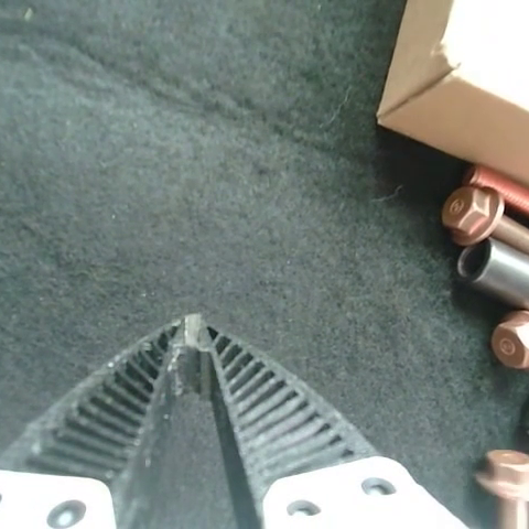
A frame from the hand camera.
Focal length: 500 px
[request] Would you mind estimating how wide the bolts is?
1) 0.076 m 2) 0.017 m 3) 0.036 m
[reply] 2
